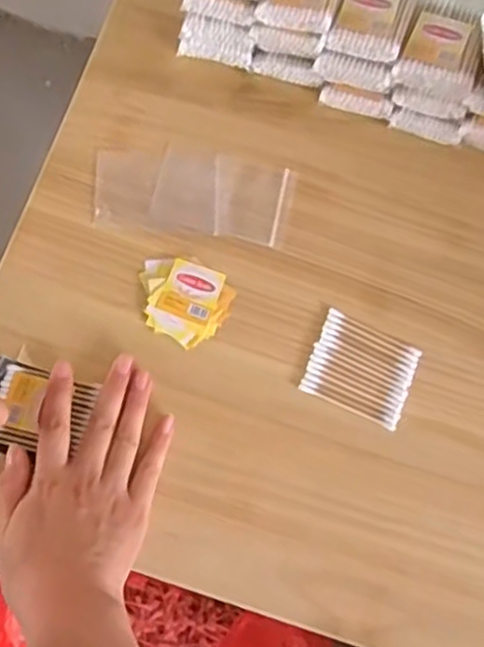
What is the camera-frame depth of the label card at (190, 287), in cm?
52.3
